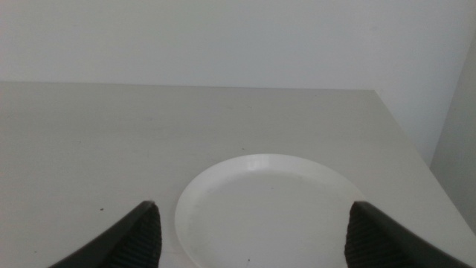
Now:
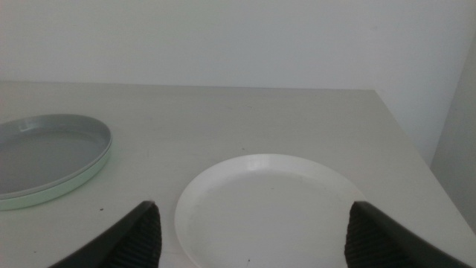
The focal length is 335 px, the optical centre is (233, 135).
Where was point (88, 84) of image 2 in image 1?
[88, 84]
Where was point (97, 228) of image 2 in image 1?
[97, 228]
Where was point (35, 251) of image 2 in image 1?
[35, 252]
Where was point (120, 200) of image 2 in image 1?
[119, 200]
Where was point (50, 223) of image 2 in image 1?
[50, 223]
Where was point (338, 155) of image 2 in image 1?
[337, 155]
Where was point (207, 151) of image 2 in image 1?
[206, 151]
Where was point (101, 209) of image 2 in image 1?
[101, 209]
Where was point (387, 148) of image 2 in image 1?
[387, 148]
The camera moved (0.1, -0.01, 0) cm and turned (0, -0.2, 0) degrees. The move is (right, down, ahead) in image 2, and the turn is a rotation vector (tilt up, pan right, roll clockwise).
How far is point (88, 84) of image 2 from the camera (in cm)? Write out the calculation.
Match in image 1: (88, 84)
Lens distortion: small
Corrected for the turn = (88, 84) rotated by (0, 0.2, 0) degrees = (89, 84)
Parallax in x = 89 - 88 = 1 px, too small to triangulate
Depth: about 67.0 cm
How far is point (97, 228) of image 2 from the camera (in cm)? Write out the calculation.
Match in image 1: (97, 228)
Lens distortion: small
Corrected for the turn = (97, 228) rotated by (0, 0.2, 0) degrees = (98, 228)
Parallax in x = 98 - 97 = 1 px, too small to triangulate
Depth: about 32.7 cm
